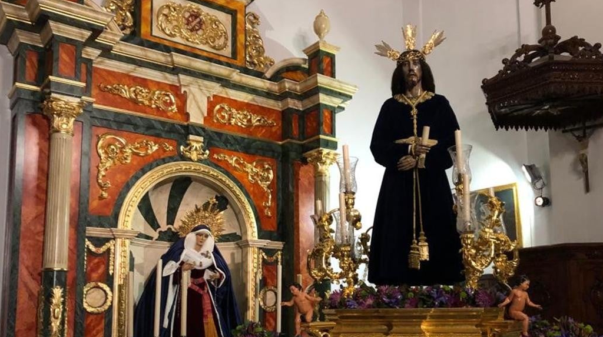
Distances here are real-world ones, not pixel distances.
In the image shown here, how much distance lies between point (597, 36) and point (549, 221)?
7.05 ft

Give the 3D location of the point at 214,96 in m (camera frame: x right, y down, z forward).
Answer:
(-0.94, -0.78, 7.51)

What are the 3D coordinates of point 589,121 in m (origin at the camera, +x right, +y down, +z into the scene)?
(3.18, -0.52, 7.65)

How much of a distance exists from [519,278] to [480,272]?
2805mm

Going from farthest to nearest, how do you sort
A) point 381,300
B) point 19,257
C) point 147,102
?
point 147,102, point 19,257, point 381,300

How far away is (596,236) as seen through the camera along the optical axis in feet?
24.7

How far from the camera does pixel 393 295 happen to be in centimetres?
354

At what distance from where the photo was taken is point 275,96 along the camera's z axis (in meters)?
8.01

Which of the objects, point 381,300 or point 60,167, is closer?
point 381,300

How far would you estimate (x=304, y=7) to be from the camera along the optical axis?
913cm

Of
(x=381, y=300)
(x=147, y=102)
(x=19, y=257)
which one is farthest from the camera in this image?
(x=147, y=102)

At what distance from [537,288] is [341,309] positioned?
4.17 metres

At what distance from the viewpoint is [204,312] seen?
21.6ft

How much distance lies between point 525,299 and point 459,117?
4.03m

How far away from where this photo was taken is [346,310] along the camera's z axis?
3.50 m

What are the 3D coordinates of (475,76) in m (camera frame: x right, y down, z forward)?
(2.29, -1.21, 9.15)

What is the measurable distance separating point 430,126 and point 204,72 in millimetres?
3766

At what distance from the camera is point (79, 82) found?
619cm

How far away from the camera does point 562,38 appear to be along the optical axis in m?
8.10

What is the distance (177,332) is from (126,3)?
3.39m

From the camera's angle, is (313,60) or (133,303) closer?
(133,303)

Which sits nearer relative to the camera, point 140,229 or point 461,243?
point 461,243

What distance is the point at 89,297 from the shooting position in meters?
6.28
